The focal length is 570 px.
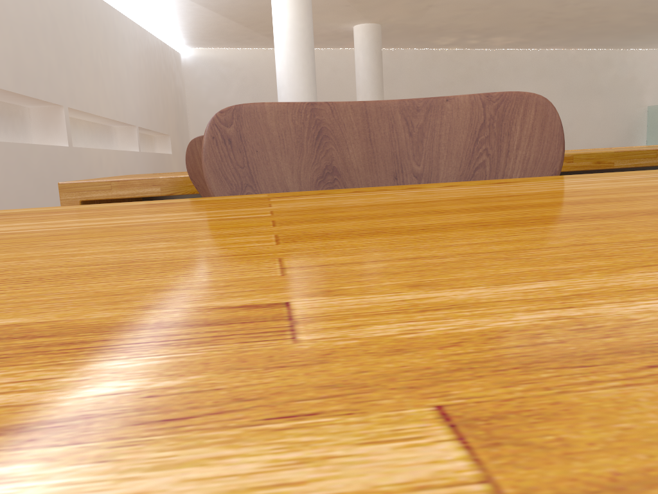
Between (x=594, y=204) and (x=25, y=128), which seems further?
(x=25, y=128)

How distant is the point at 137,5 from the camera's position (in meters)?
7.00

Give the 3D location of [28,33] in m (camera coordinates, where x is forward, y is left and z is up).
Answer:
(3.21, 1.69, 1.20)

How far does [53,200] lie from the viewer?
11.2ft

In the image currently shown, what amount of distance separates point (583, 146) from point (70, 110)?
9838 millimetres

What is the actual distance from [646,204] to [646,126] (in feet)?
41.8

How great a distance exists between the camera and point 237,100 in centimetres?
1020

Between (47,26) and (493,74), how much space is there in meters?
8.82

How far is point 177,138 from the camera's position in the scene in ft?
28.7

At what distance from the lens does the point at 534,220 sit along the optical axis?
0.66 ft

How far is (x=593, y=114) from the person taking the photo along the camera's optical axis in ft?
36.1

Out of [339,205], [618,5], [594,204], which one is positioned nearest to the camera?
[594,204]

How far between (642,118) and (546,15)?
3.98 metres

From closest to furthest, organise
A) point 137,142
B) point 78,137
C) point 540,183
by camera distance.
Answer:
point 540,183
point 78,137
point 137,142

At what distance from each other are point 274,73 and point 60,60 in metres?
6.81

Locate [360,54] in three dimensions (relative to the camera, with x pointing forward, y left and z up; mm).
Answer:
(8693, -475, 2936)

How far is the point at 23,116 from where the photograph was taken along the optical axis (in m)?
3.60

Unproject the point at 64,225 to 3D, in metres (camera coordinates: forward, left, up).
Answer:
(0.28, 0.13, 0.01)

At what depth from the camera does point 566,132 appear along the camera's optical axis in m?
11.0

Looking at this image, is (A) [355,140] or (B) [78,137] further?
(B) [78,137]

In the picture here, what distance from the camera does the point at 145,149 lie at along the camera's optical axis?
7329 millimetres

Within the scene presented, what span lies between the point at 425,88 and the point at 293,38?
204 inches

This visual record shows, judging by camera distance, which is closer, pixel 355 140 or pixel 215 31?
pixel 355 140
